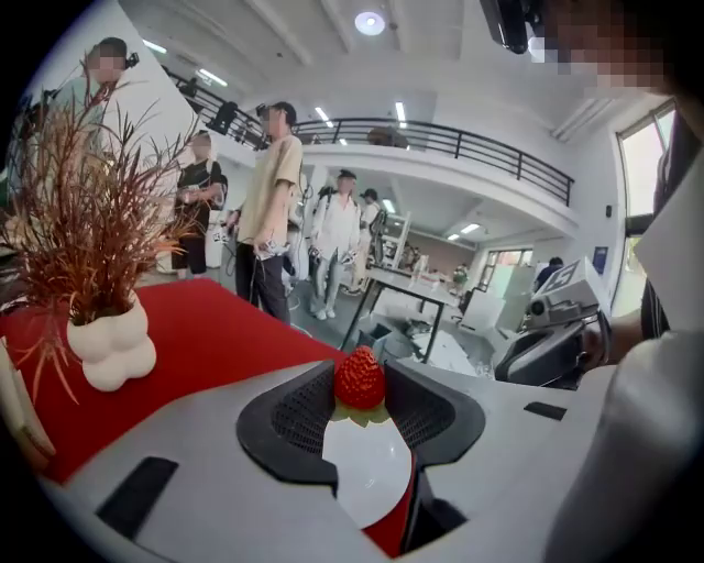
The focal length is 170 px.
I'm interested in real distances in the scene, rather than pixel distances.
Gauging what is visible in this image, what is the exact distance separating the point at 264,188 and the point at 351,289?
2391 mm

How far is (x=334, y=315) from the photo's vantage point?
2.079m

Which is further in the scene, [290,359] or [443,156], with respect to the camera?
[443,156]

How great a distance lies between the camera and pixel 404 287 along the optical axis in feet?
3.557

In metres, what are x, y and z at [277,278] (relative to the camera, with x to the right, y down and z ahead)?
(-0.461, -0.009, 0.933)

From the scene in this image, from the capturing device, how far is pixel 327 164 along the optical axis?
9.942ft

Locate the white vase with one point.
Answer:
(111, 345)

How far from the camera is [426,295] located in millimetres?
1042

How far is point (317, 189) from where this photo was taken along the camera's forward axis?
3216mm

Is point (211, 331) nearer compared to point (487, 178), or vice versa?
point (211, 331)

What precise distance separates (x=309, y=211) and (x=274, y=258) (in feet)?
8.934

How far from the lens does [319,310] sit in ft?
6.302

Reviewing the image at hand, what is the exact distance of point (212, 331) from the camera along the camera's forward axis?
7.94 inches

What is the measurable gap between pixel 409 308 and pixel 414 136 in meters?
3.432

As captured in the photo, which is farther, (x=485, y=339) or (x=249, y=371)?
(x=485, y=339)

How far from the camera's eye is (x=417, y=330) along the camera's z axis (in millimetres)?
1943

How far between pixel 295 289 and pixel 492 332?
3.461 m

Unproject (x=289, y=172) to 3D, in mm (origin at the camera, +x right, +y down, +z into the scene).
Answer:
(-337, -558, 735)
